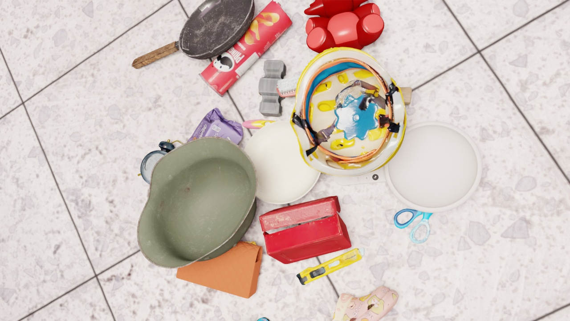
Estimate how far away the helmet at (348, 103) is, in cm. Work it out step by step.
Opposite edges: (348, 47), (348, 176)
Physical size across the view: about 24.8 cm
Size in pixels = 176 - 47 = 129 px
Focal length: about 410 px
Depth = focal length * physical size / size in pixels = 410 * 24.8 / 129 = 78.8 cm
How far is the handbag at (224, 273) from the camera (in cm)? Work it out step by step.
Opposite edges: (177, 269), (260, 269)
Physical size across the view: about 17.9 cm
Size in pixels = 260 - 177 = 83 px
Depth = focal length * physical size / size in pixels = 410 * 17.9 / 83 = 88.4 cm
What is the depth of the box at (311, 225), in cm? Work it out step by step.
Opposite edges: (265, 243), (344, 223)
Physical size across the view: about 16.4 cm
Size in pixels = sqrt((344 - 265)^2 + (243 - 223)^2) = 81 px
Depth = focal length * physical size / size in pixels = 410 * 16.4 / 81 = 83.0 cm
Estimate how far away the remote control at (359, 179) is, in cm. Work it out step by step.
Opposite edges: (334, 181), (385, 174)
Physical size across the view: about 10.6 cm
Size in pixels = sqrt((385 - 334)^2 + (181 - 174)^2) = 51 px
Depth = focal length * physical size / size in pixels = 410 * 10.6 / 51 = 85.2 cm
